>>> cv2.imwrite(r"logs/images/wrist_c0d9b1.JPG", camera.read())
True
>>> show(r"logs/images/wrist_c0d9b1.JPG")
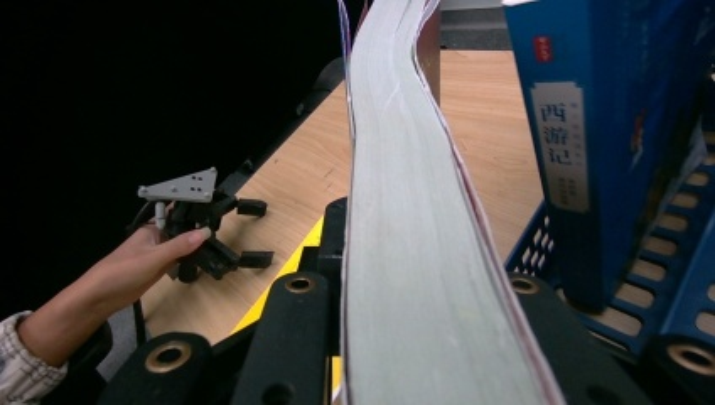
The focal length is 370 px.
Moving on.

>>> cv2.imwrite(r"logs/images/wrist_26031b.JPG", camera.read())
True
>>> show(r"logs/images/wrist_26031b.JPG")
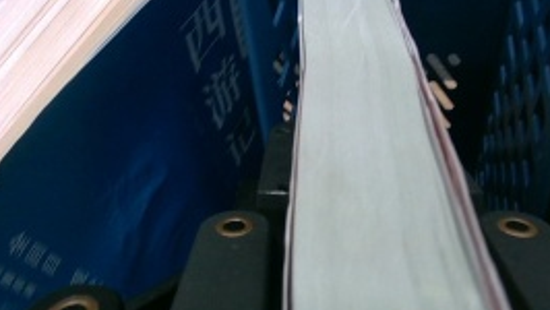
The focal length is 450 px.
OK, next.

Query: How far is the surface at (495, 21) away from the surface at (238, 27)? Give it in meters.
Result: 0.120 m
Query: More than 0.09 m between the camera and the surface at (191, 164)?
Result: Yep
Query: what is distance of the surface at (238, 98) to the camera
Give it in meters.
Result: 0.196 m
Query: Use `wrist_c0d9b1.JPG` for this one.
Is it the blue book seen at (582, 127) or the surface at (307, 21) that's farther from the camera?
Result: The surface at (307, 21)
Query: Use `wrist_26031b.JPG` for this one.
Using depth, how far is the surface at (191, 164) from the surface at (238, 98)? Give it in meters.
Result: 0.040 m
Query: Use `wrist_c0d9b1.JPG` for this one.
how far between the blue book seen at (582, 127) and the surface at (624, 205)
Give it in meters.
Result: 0.095 m
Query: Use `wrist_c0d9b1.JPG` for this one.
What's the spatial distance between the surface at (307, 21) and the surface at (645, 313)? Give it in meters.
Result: 1.689 m
